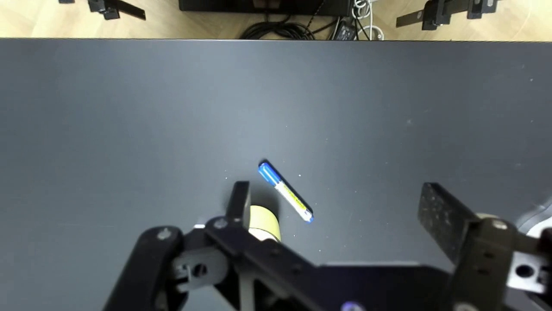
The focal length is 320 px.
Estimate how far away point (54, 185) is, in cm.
51.8
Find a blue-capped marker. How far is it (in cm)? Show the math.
Pixel: (267, 172)
Edges: (260, 164), (311, 221)
Span in the image = √((311 - 260)² + (221 - 164)²) = 76 px
Actual span ≈ 13.2 cm
Distance from the camera = focal length · actual span / span in the image = 320 · 13.2 / 76 = 55.6 cm
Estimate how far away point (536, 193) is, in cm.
56.0
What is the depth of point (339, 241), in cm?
57.3
